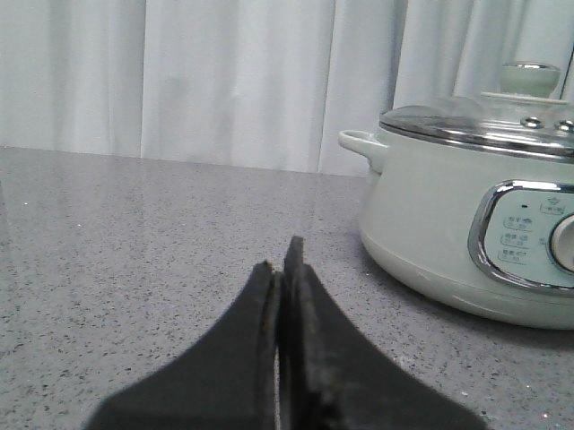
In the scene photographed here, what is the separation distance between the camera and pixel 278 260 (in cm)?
41.7

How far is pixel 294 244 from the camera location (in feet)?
0.499

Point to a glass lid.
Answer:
(483, 122)

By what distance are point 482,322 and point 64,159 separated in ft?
2.237

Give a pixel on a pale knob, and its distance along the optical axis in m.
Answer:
(529,78), 0.365 m

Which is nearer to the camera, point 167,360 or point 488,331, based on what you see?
point 167,360

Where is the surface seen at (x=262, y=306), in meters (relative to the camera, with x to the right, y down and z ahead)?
(-0.005, 0.024, 0.093)

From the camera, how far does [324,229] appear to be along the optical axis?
1.662ft

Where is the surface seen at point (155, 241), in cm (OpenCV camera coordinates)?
(-13.1, 4.6, 43.5)

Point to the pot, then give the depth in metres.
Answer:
(476,215), 0.303 metres

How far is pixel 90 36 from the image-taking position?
0.710 m

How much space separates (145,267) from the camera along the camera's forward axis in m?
0.380

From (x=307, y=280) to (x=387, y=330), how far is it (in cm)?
22.9

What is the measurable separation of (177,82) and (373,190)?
474 mm

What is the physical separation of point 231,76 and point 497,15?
0.443m

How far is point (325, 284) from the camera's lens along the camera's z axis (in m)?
0.375

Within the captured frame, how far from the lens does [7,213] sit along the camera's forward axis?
1.560 ft

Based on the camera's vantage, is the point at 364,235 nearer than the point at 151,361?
No

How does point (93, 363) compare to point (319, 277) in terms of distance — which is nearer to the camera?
point (93, 363)

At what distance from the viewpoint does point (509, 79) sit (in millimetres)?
375
